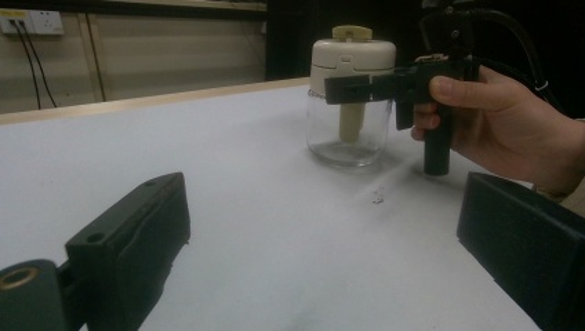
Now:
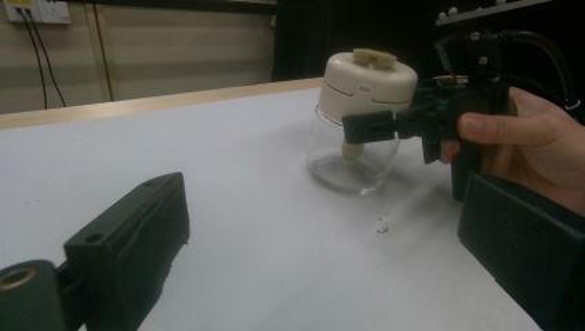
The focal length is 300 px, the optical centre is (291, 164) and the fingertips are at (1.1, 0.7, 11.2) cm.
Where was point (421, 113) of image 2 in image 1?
[393, 76]
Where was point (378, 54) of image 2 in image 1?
[354, 27]
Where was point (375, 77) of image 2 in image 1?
[354, 48]
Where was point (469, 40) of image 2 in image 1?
[445, 15]
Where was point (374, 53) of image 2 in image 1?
[350, 27]
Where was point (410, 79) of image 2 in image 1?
[387, 48]
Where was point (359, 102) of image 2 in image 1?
[342, 72]
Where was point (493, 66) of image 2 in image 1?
[465, 43]
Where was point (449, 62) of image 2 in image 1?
[428, 40]
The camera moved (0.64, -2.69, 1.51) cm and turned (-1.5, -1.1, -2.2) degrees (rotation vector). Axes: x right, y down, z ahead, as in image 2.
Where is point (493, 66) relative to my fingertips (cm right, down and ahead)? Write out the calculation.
In image 1: (465, 43)
Lens distortion: small
With the camera's turn undone = (465, 43) rotated by (1.5, 1.1, 2.2) degrees = (480, 39)
Parallax in y = 39 - 66 = -27 px
Pixels from centre = 39 - 164 = -125 px
Depth = (focal length · move down - pixels from centre · move ahead) / parallax = (300 · (-2.69) - (-125) · 1.51) / (-27) = (-807 - (-188.75)) / (-27) = -618.25 / (-27) = 22.9 cm
Right of the camera ≈ 15.6 cm
Down from the camera ≈ -7.6 cm
From the fingertips = (right, down, depth) - fingertips = (15.6, -7.6, 22.9) - (1.1, 0.7, 11.2) = (14.5, -8.3, 11.7) cm
Between the fingers? no
